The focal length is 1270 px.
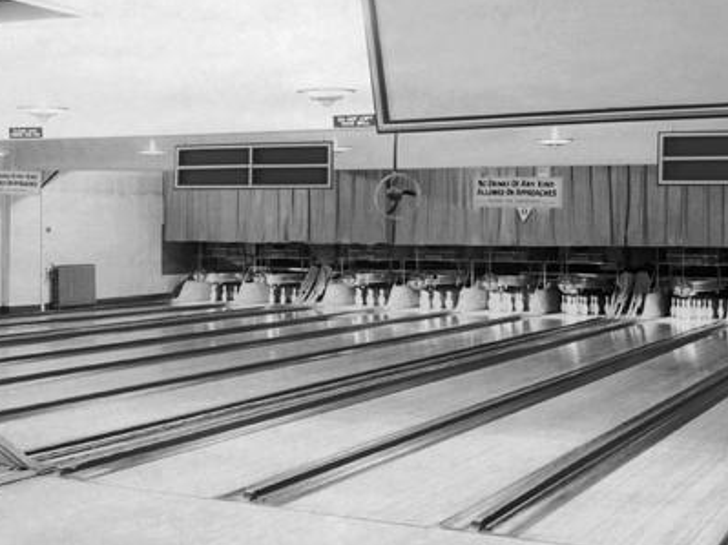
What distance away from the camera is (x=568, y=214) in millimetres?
19715

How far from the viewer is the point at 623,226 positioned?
19361 millimetres

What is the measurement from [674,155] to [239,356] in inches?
184

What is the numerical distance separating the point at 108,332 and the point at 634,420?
8024 mm

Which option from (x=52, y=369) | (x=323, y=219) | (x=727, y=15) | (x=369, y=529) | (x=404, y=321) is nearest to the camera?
(x=727, y=15)

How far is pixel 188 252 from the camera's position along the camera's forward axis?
923 inches

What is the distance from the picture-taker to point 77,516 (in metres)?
5.82

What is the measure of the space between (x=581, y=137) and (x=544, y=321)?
190 inches

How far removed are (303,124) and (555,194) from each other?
3143 millimetres

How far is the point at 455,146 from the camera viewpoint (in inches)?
573

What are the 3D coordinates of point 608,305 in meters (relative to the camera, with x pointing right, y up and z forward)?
(3.72, -0.52, 19.89)

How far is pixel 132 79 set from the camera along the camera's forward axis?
10.6 meters

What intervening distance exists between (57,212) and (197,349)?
24.7 feet

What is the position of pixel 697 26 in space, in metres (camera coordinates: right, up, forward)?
(0.74, 0.55, 2.95)

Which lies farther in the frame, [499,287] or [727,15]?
[499,287]

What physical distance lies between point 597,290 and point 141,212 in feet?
26.0

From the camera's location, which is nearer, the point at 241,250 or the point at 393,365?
the point at 393,365

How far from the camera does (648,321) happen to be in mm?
18679

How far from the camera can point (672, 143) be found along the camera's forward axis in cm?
1073

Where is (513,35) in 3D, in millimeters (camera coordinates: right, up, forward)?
(349, 558, 3081)

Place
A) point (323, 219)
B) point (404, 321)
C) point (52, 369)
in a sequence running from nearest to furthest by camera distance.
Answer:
1. point (52, 369)
2. point (404, 321)
3. point (323, 219)

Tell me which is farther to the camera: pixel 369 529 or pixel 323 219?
pixel 323 219

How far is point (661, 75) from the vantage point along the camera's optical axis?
303 cm
